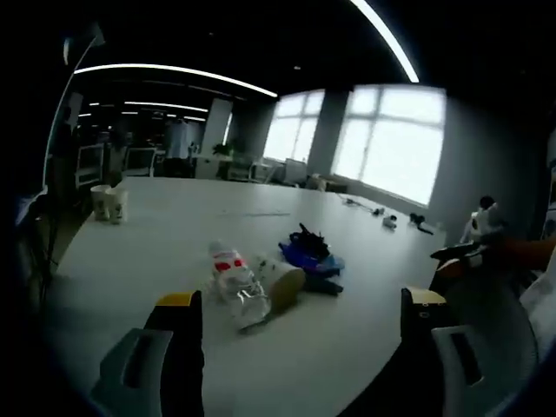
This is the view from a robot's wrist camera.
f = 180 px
closest to cam between the point at 440,155 and the point at 347,112?
Answer:
the point at 440,155
Please compute the straight-line distance between the point at 311,131 and the point at 377,347. Use meters.
Answer:
3.76 m
What's the depth to the point at 384,339 (meters)?
Answer:
0.21 m
Can you tell how far the point at 269,120 is from the camera (meters)?
Answer:
4.43 m
